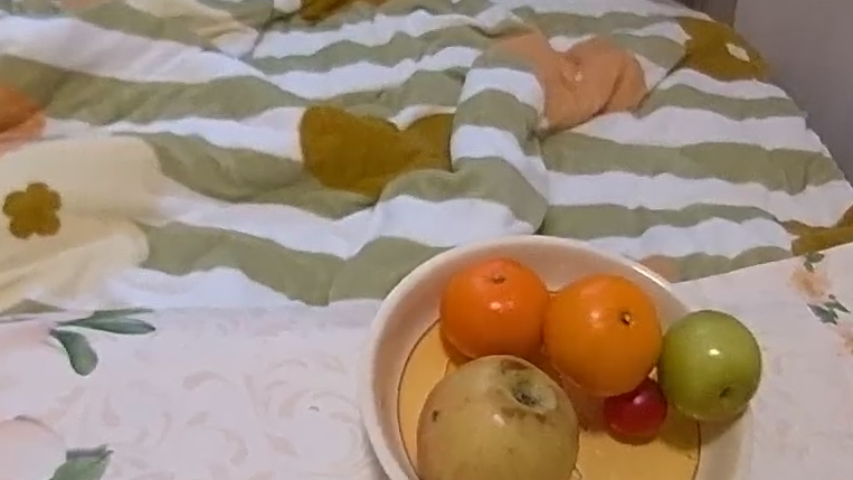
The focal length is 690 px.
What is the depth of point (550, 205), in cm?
74.8
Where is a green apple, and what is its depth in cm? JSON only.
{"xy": [710, 364], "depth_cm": 28.4}
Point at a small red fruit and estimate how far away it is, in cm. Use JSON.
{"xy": [634, 411], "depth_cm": 31.4}
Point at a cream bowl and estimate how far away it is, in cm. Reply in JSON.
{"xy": [386, 405], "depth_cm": 32.6}
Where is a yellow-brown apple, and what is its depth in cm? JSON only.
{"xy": [498, 439], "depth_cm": 26.4}
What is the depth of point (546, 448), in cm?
26.5
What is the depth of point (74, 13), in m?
0.811
